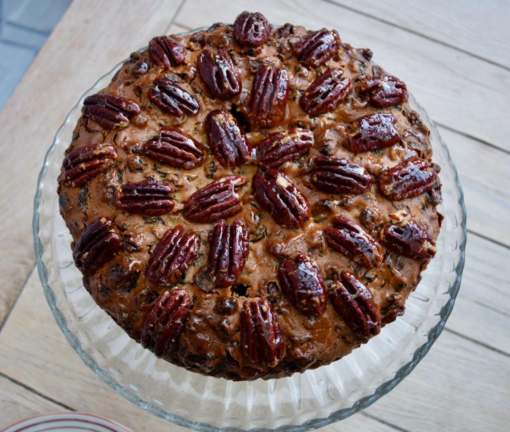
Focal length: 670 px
[request] The round cake @ [251, 198] is how far from the camera? Round it.
[reply] About 37 cm
[request] Work out which of the glass cake stand and the pecan nut @ [165, 321] is closer to the camera.
[reply] The pecan nut
[request] Need the closer of the spot at pixel [126, 39] and the spot at pixel [126, 190] to the camera.
[reply] The spot at pixel [126, 190]
[request] Roughly how far is the round cake @ [251, 198] from the pecan nut @ [165, 321] in the actual scene? Round it.
[reply] About 8 cm
[request] Could you estimate how far the spot at pixel [423, 188] is from the camera? Round it.
[reply] About 38 cm
[request] I'd like to know the distance between the glass cake stand @ [247, 396] and the spot at pixel [424, 43]. Round it.
[reply] About 31 cm
